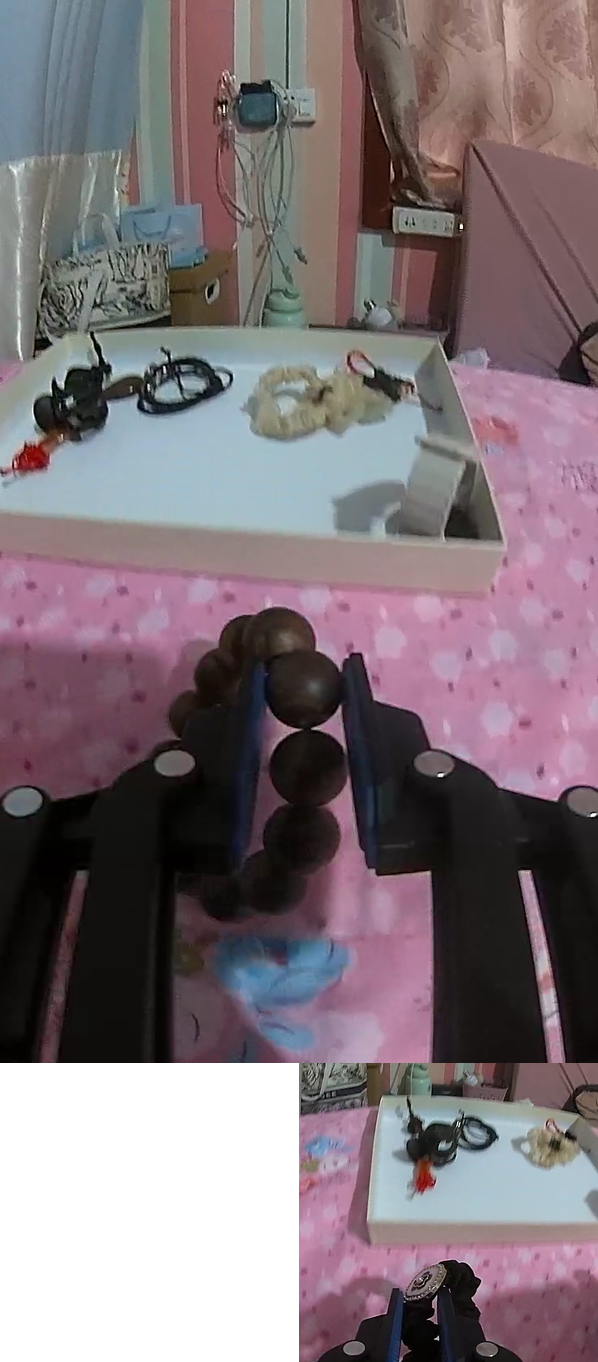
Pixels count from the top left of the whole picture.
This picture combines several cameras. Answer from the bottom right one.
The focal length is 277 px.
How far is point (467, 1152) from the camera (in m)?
0.329
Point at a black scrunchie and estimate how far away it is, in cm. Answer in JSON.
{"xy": [420, 1347], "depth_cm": 10.7}
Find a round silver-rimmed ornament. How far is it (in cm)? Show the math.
Position in the image: (425, 1283)
Opposite edges: (411, 1301), (442, 1264)
Span in pixels = √((442 − 411)² + (1301 − 1264)²) = 48 px
True span ≈ 2.2 cm
Distance from the camera = focal length × true span / span in pixels = 277 × 2.2 / 48 = 12.7 cm
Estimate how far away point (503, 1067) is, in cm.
105.1
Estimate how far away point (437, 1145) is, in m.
0.286
